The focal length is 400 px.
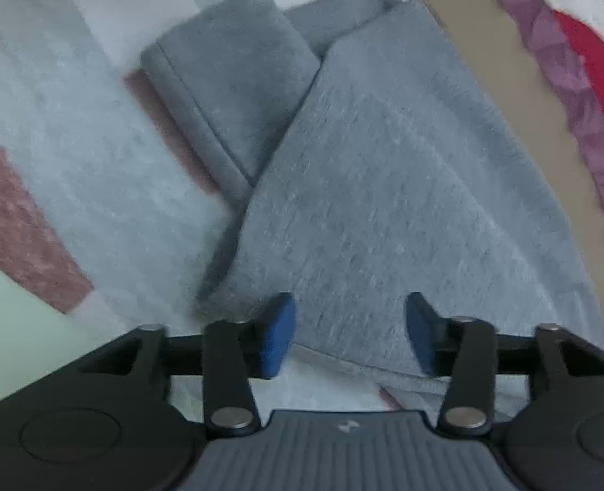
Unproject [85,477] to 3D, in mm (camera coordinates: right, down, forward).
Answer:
(-34, 36, 47)

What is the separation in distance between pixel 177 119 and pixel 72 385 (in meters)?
0.129

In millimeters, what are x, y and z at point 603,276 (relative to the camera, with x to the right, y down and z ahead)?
(439, 54, 457)

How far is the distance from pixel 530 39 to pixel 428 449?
48.3cm

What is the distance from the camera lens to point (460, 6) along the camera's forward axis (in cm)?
39.0

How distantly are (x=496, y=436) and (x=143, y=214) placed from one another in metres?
0.143

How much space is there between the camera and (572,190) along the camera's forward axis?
0.430 metres

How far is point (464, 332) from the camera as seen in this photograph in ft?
0.313

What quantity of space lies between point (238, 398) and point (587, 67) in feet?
1.631

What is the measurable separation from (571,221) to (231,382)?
1.767 ft

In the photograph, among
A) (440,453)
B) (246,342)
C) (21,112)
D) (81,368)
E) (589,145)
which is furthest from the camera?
(589,145)

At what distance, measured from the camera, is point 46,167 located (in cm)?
12.9

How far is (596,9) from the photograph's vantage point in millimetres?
296

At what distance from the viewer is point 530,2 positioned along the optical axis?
1.112 feet

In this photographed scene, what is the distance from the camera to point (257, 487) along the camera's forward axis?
0.050m

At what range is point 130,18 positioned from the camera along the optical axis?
0.519 ft

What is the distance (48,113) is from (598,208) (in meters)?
0.576

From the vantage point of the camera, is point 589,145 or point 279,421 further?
point 589,145

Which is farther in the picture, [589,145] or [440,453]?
[589,145]

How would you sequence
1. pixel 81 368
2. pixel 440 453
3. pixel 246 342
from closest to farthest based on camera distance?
pixel 440 453, pixel 81 368, pixel 246 342

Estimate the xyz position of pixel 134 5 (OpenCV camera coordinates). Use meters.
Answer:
(-0.088, -0.118, 0.160)

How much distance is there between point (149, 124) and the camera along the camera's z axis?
16.0cm

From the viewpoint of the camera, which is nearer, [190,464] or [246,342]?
[190,464]
